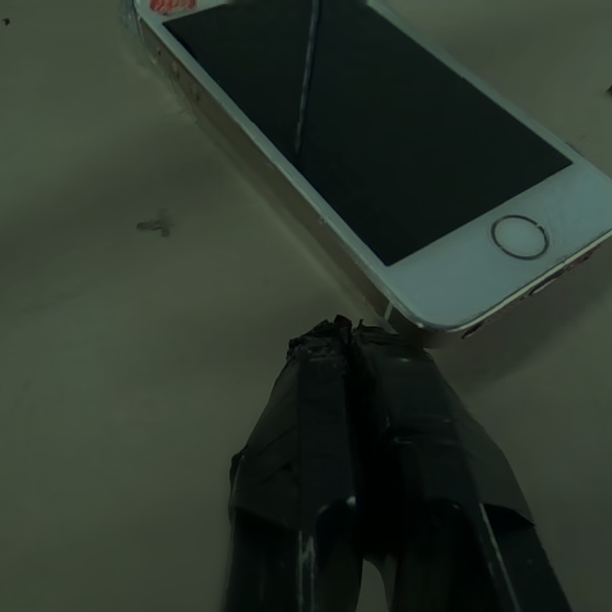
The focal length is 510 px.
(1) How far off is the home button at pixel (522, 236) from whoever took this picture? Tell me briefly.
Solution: The home button at pixel (522, 236) sits about 0.104m away.
